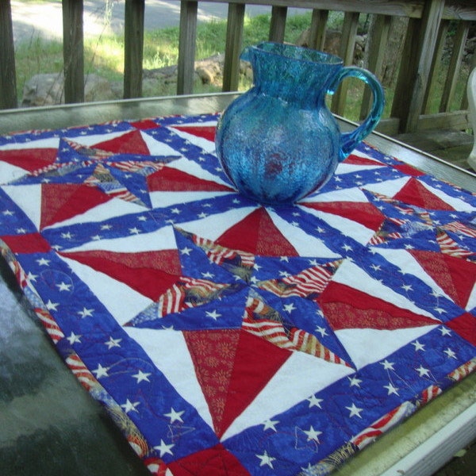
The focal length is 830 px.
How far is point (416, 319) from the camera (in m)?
1.587
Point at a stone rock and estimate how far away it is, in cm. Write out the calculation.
Pixel: (55, 90)
Opposite edges: (23, 91), (110, 87)
Apparent size = √((110 − 23)² + (91 − 87)²) = 87 px
True size ≈ 47.2 cm
Distance = focal length × true size / apparent size = 830 × 47.2 / 87 = 450.3 cm
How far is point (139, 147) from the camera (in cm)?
202.6
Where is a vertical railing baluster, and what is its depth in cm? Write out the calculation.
Pixel: (375, 56)
Opposite edges: (362, 118), (384, 15)
Apparent size = √((384 − 362)² + (118 − 15)²) = 105 px
True size ≈ 43.2 cm
Distance = focal length × true size / apparent size = 830 × 43.2 / 105 = 341.5 cm
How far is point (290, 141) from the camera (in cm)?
172.8
